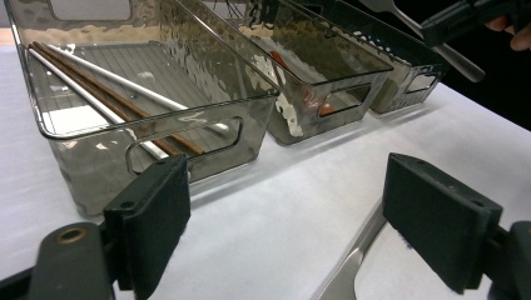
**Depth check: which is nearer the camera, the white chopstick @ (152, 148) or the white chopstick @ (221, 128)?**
white chopstick @ (152, 148)

